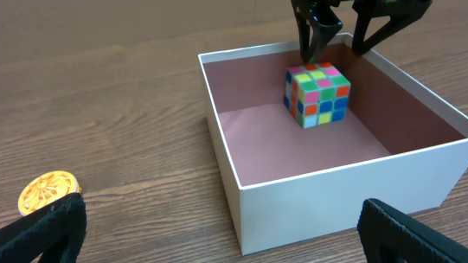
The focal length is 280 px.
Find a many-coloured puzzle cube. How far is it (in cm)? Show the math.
Position in the image: (318, 86)
Opposite edges: (283, 100), (350, 87)
Size in the image = √((350 − 283)² + (100 − 87)²) = 68 px
Actual size ≈ 8.2 cm
Distance = focal length × actual size ÷ size in the image = 280 × 8.2 ÷ 68 = 33.8 cm
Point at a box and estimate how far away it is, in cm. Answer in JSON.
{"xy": [308, 199], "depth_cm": 19.7}
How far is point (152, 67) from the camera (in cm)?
48.7
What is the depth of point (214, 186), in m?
0.286
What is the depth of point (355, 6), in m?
0.243
